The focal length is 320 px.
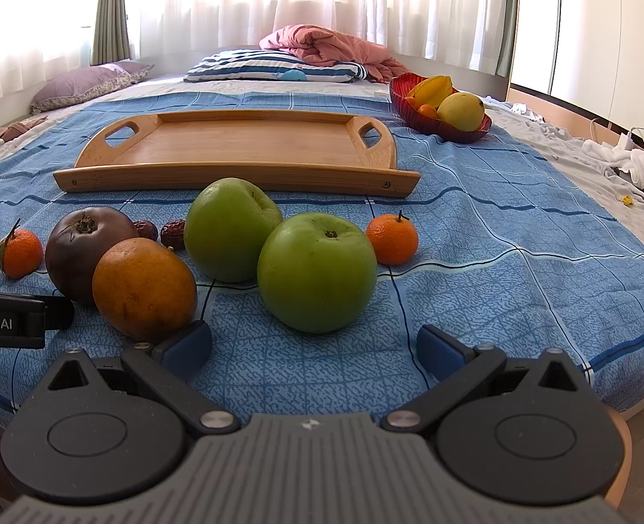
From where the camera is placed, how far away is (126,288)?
11.4cm

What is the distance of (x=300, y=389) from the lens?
0.405ft

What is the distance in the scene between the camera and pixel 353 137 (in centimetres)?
40.3

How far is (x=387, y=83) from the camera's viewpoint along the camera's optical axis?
4.085 ft

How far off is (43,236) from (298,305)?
9.16 inches

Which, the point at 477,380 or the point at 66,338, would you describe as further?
the point at 66,338

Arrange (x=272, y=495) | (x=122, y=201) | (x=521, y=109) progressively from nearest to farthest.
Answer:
1. (x=272, y=495)
2. (x=122, y=201)
3. (x=521, y=109)

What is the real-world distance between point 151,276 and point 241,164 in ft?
0.550

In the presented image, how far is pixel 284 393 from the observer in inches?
4.77

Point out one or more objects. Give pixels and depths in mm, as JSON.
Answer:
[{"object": "wooden tray", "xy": [238, 143], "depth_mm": 363}, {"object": "green apple", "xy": [318, 273], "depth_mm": 127}, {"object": "red bowl", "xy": [440, 130], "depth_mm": 497}]

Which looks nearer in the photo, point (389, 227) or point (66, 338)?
point (66, 338)

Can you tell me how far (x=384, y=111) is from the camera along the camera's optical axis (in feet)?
2.002

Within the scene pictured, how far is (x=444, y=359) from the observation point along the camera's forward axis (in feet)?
0.342

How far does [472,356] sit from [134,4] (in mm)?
2082

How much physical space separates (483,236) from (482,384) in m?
0.196

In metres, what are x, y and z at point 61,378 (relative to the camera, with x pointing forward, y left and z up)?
(0.060, 0.070, -0.032)

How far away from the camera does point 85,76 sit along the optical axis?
0.947 metres

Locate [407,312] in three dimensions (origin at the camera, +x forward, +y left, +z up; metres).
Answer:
(0.160, -0.044, -0.026)
